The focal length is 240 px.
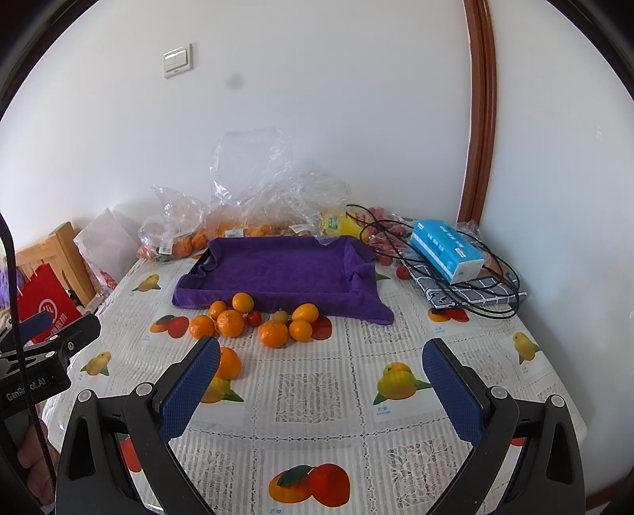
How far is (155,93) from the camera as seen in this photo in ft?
1.362

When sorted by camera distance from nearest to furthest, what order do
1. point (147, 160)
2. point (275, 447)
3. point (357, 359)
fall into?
point (275, 447)
point (357, 359)
point (147, 160)

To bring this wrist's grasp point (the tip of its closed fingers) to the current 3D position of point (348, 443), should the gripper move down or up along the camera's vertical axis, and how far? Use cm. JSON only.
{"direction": "down", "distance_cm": 15.3}

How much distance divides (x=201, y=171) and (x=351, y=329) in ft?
1.846

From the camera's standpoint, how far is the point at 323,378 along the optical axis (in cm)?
29.7

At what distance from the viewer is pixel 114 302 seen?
406 millimetres

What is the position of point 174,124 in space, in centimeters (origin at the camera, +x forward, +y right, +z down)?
(48.5, -39.7, -39.1)

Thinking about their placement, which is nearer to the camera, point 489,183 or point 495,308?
point 495,308

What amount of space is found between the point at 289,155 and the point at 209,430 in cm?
51.3

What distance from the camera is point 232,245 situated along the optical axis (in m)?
0.556

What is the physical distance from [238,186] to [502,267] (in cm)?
63.3

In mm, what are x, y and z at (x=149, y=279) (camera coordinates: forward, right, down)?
(478, -407, 23)

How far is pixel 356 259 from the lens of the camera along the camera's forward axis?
18.09 inches

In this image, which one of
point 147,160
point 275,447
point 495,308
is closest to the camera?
point 275,447

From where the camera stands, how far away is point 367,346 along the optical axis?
0.340m

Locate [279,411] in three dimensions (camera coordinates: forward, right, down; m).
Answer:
(0.252, -0.049, 0.167)

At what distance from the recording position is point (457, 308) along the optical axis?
388 mm

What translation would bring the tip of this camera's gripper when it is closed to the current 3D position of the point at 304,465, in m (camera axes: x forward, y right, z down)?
(0.067, -0.019, 0.169)

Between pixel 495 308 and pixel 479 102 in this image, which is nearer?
pixel 495 308

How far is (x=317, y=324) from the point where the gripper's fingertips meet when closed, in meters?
0.253

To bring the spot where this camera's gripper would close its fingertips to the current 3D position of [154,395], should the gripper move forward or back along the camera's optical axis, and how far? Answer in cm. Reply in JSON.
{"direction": "back", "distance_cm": 6.9}

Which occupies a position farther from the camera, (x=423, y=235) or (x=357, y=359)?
(x=423, y=235)

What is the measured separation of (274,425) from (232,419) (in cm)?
5.2

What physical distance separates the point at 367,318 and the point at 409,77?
0.588 m

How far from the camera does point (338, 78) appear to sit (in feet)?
1.498

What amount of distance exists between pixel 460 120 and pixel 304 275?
59.8 centimetres

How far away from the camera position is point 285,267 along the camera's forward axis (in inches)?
19.94
